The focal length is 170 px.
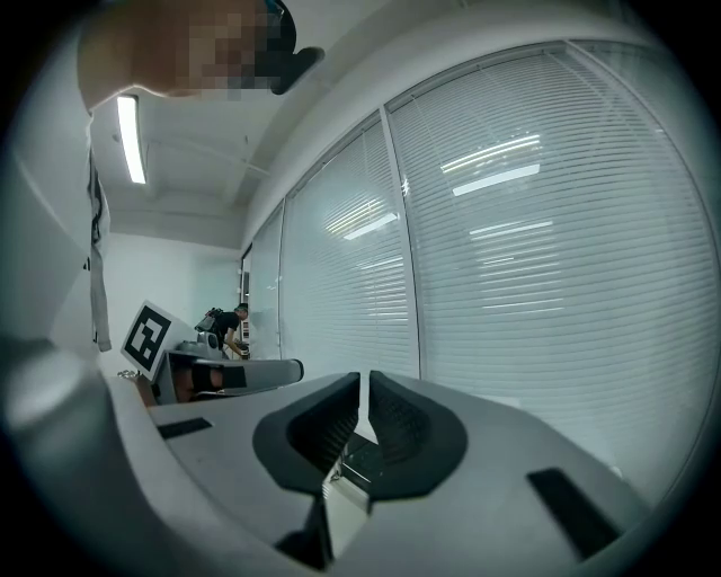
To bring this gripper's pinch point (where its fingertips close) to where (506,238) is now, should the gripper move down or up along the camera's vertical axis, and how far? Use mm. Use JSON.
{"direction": "up", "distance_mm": 175}

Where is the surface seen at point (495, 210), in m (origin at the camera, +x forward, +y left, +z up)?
(0.358, -0.349, 0.203)

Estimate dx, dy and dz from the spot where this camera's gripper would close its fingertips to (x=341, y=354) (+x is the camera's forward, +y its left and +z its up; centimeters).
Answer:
(61.7, 8.4, -24.6)

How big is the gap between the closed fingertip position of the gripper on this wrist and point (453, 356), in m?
0.430

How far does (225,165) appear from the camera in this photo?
173.5 centimetres

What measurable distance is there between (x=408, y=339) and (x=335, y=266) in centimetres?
47.1

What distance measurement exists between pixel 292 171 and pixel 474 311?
1.775 m

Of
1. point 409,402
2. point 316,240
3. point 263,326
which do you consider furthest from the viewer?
point 263,326

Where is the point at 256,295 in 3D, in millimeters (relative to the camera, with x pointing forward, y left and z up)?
(1754, 1206, -99)

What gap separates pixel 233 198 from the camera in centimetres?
246.3

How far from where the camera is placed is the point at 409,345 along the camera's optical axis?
1.655 ft

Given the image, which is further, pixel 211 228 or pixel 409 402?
pixel 211 228

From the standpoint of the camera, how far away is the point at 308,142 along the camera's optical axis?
3.958 ft

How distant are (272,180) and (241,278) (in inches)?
70.10

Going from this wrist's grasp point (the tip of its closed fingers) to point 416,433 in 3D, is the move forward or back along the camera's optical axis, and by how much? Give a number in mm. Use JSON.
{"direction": "back", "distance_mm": 49}

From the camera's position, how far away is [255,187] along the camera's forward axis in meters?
2.366

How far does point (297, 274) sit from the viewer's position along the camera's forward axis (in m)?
1.049

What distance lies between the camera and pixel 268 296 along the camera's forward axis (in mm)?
1435

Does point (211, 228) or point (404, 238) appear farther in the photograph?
point (211, 228)

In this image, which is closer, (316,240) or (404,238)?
(404,238)

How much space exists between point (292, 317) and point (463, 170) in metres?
1.152

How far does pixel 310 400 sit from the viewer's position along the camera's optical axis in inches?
2.51

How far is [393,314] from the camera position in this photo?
56.0 cm

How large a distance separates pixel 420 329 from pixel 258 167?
2.852 m

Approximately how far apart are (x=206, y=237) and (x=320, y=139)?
277.7 centimetres

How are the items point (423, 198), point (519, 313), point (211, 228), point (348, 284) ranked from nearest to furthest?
point (519, 313) → point (423, 198) → point (348, 284) → point (211, 228)

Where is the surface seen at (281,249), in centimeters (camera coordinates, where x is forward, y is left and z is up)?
(129.0, 66.0, 30.5)
